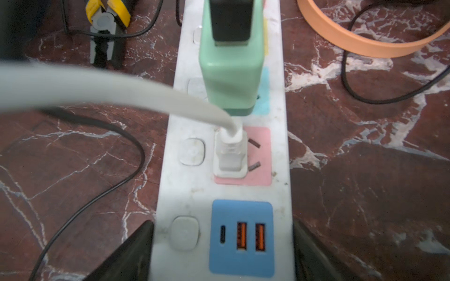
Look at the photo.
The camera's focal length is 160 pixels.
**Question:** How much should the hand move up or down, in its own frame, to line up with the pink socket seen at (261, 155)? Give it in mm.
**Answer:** 38 mm up.

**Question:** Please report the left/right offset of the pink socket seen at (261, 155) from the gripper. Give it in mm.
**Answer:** 23 mm to the right.

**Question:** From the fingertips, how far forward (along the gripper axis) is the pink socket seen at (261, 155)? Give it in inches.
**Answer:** 0.7 in.

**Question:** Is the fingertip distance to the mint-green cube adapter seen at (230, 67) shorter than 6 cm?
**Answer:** No.

